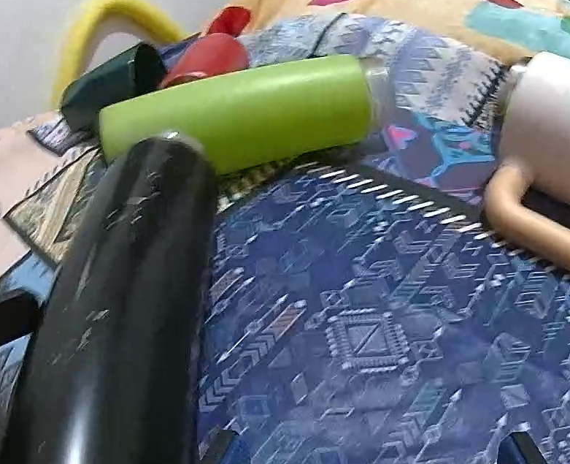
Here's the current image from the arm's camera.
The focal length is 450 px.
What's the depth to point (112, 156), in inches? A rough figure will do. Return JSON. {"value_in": 9}
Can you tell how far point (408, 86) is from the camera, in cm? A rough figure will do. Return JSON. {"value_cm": 50}
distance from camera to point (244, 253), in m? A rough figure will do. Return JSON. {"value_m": 0.23}
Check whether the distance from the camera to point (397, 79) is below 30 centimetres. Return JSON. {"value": false}
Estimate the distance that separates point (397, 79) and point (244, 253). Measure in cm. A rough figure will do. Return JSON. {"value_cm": 36}
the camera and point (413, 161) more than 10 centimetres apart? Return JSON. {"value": true}
